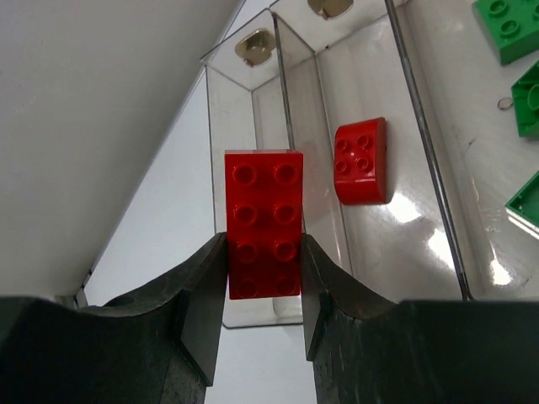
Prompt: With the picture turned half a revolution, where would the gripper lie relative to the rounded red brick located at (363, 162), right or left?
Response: Right

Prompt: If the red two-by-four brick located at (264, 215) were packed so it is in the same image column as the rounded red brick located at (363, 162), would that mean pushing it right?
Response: Yes

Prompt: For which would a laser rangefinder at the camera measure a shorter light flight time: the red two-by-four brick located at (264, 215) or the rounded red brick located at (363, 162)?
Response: The red two-by-four brick

